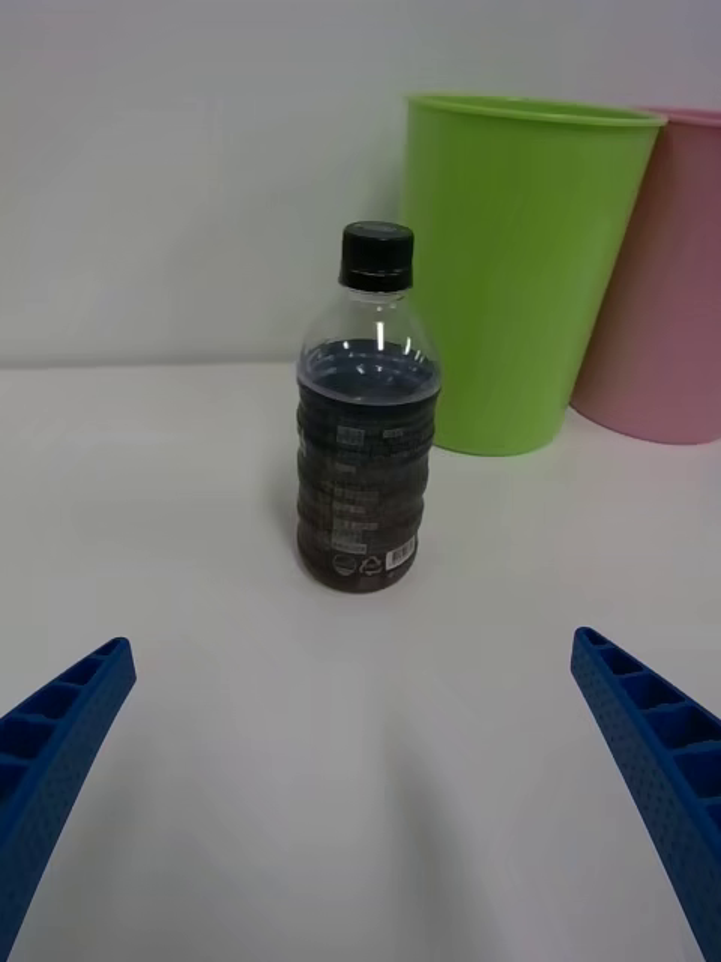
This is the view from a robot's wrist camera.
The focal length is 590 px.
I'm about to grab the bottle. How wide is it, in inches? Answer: 2.5
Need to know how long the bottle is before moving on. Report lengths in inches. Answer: 7.2
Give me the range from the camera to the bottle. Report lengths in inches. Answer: 10.3
